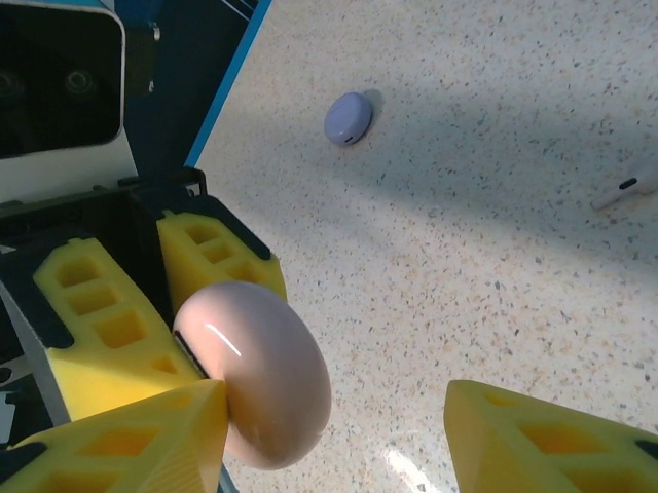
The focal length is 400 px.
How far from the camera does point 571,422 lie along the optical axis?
69 mm

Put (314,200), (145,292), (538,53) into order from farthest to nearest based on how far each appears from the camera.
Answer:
(314,200)
(538,53)
(145,292)

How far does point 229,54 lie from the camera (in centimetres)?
67.7

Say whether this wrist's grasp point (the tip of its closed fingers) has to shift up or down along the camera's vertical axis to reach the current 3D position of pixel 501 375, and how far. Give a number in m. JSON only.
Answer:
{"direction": "down", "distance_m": 0.035}

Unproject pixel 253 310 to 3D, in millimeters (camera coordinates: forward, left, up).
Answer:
(90, 17, -13)

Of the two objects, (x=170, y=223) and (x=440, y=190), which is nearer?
(x=170, y=223)

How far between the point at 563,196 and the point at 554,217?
0.013 meters

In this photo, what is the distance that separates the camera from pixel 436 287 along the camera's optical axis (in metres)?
0.267

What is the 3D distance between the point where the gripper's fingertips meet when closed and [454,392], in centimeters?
2.7

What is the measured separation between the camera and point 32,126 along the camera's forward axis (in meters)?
0.109

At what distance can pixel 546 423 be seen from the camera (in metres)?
0.070

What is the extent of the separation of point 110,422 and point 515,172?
0.251 metres

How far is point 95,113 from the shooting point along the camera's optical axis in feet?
0.394

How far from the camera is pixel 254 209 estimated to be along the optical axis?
462 millimetres

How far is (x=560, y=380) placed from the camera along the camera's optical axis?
201mm

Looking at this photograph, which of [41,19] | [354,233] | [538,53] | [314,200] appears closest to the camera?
[41,19]

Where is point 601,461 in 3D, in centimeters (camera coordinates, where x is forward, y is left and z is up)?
(5.7, -3.9, -3.0)

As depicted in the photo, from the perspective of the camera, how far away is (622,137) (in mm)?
214

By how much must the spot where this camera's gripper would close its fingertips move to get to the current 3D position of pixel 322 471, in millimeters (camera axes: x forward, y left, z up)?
(194, 7, -124)

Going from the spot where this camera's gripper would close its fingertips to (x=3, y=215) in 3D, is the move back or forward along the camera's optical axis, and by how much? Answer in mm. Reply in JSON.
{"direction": "forward", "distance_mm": 27}

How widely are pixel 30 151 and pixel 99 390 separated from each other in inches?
2.83

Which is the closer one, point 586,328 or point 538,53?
point 586,328

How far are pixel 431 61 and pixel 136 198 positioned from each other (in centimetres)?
28.2

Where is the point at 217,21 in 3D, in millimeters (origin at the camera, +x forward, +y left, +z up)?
(649, 184, 374)

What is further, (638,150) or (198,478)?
(638,150)

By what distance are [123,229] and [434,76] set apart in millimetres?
275

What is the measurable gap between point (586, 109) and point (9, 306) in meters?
0.281
